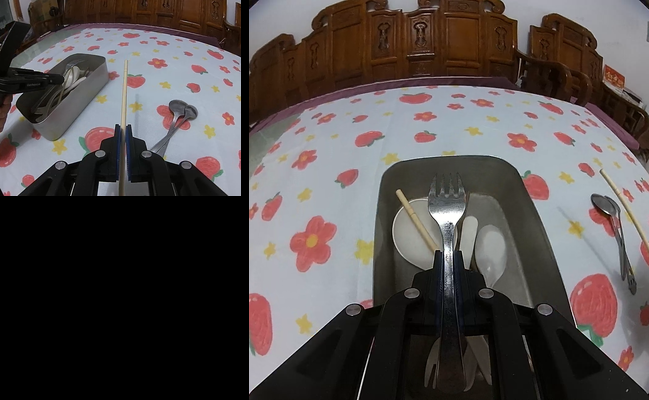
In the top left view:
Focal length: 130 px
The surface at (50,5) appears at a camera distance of 134.7 centimeters.
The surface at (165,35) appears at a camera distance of 53.1 centimeters.
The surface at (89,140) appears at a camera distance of 19.6 centimeters.
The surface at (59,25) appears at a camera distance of 158.8 centimeters.
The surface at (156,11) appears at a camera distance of 99.4 centimeters.
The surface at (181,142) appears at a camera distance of 17.7 centimeters.
